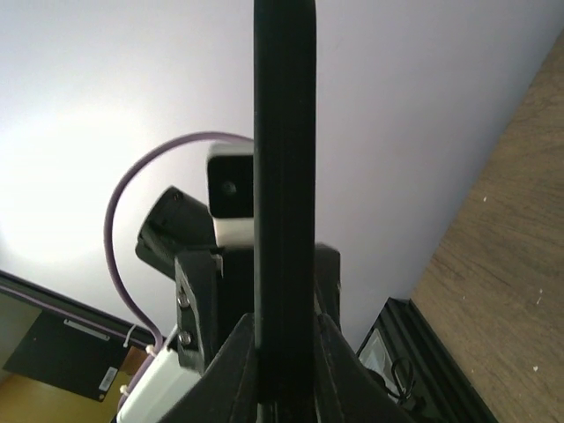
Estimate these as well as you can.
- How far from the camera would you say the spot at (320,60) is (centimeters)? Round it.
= 59
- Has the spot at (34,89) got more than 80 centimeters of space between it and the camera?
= No
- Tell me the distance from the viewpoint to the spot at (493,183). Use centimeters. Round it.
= 51
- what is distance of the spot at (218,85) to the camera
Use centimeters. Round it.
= 60
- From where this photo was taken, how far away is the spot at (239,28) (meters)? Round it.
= 0.57
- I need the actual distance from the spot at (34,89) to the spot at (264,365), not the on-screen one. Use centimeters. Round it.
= 73
